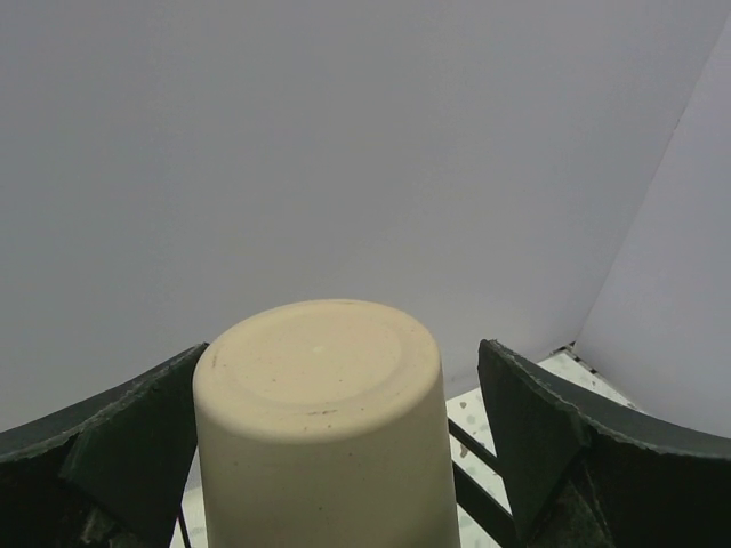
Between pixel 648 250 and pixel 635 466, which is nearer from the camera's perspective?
pixel 635 466

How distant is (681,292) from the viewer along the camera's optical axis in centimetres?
58.9

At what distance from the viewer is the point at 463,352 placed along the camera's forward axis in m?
0.563

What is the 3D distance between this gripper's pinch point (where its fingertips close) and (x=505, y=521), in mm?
95

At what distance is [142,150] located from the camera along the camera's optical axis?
0.872 ft

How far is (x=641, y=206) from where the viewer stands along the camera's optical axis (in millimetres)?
616

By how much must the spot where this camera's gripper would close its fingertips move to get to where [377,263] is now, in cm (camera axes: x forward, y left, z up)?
(26.4, -1.2, 3.8)

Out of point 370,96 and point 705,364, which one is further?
point 705,364

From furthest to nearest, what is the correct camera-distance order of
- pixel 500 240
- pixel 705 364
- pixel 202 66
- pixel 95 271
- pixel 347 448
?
pixel 705 364, pixel 500 240, pixel 95 271, pixel 202 66, pixel 347 448

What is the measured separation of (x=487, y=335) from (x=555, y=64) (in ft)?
1.042

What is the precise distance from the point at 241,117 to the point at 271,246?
99 mm

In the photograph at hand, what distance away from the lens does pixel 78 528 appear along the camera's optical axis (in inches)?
3.04

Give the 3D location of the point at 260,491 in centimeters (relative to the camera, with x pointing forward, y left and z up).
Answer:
(8.8, 2.2, -4.3)

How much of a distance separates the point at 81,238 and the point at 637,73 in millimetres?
541

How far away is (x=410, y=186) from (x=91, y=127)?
0.236 m

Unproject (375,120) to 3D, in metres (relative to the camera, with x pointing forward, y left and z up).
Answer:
(0.338, -0.002, 0.119)

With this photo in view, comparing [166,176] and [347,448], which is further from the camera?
[166,176]

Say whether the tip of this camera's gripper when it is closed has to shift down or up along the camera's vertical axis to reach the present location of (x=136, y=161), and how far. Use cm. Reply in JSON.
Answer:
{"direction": "up", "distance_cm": 9.5}

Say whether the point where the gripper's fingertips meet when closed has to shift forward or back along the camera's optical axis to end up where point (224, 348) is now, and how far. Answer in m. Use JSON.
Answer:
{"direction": "back", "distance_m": 0.038}

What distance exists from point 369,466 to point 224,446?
0.098ft

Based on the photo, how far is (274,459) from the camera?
8.6 cm

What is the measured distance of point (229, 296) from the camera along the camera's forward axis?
1.138ft

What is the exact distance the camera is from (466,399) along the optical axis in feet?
1.865

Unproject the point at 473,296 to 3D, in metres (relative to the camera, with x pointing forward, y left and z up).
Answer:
(0.515, -0.116, -0.022)

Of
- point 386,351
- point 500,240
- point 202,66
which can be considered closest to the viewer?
point 386,351

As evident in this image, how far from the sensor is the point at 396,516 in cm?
9.5

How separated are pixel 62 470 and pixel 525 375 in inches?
3.80
